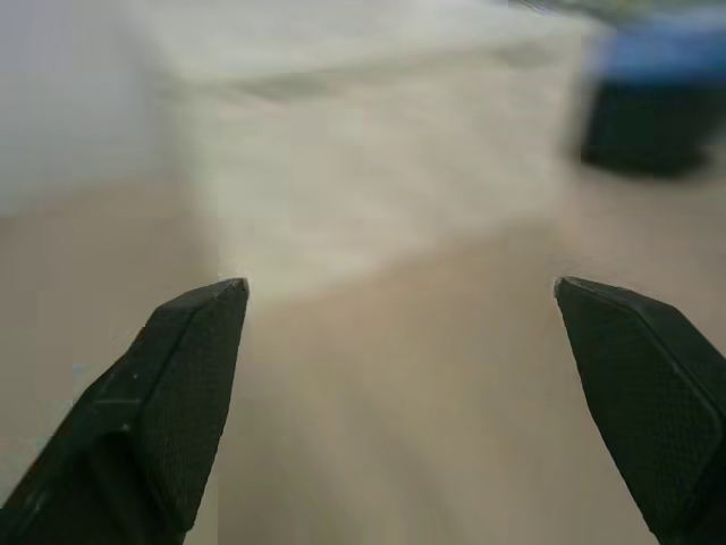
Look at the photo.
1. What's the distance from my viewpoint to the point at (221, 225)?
Depth: 0.242 m.
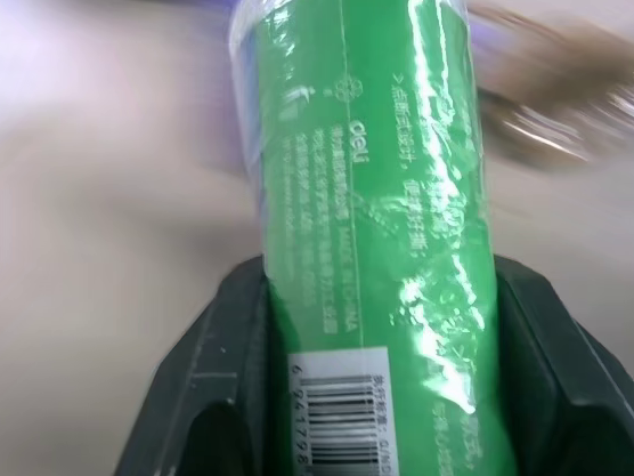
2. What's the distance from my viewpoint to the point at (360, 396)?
Depth: 0.062 m.
